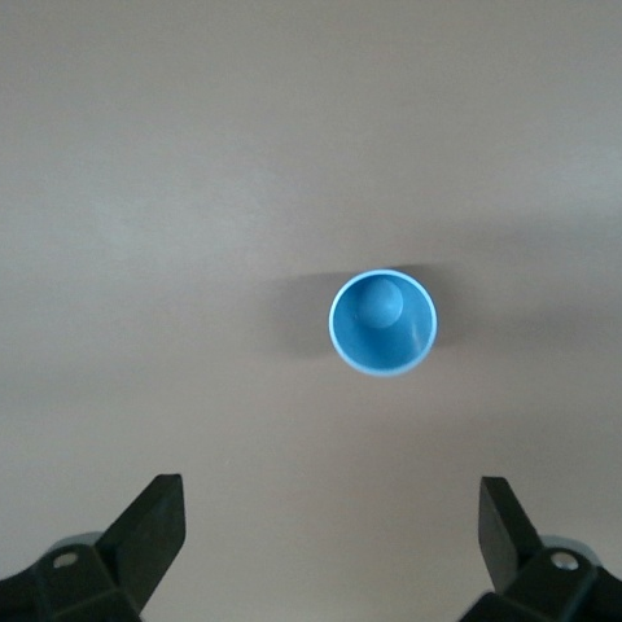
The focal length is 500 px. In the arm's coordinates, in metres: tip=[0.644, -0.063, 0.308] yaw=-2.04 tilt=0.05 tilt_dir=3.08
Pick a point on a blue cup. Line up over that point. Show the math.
Blue cup: pixel (382, 314)
Going straight down, the gripper lands at: (346, 340)
Offset right in the picture ≈ 0.035 m
Offset up in the picture ≈ 0.024 m
Picture right, in the arm's axes = (cos(yaw), sin(yaw)) = (cos(-2.04), sin(-2.04)) = (-0.452, -0.892)
Picture up, in the arm's axes = (-sin(yaw), cos(yaw)) = (0.892, -0.452)
Move = offset right × picture right + offset up × picture up = 0.035 × (-0.452, -0.892) + 0.024 × (0.892, -0.452) = (0.006, -0.042) m
Target = tip + move = (0.644, -0.063) + (0.006, -0.042) = (0.650, -0.105) m
Distance to move = √(0.006² + (-0.042)²) = 0.042 m
Lined up before the move (within 0.02 m)? 0.042 ≥ 0.02, so no
